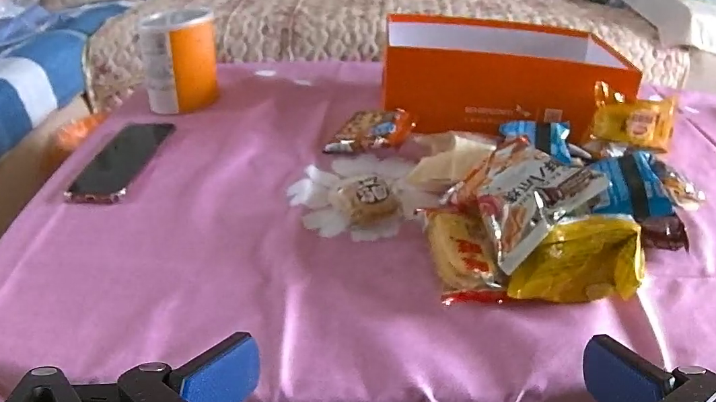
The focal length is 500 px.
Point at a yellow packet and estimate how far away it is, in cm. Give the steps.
Pixel: (589, 258)
Edges: (571, 220), (578, 302)
Apparent span = √((578 − 571)² + (302 − 220)²) = 82 px
Actual span ≈ 5.9 cm
Depth = focal length × actual span / apparent span = 500 × 5.9 / 82 = 36.0 cm
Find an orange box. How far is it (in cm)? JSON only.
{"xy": [461, 73], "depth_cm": 49.9}
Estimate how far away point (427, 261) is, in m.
0.38
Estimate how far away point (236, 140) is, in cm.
51.3
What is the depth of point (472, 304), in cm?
34.2
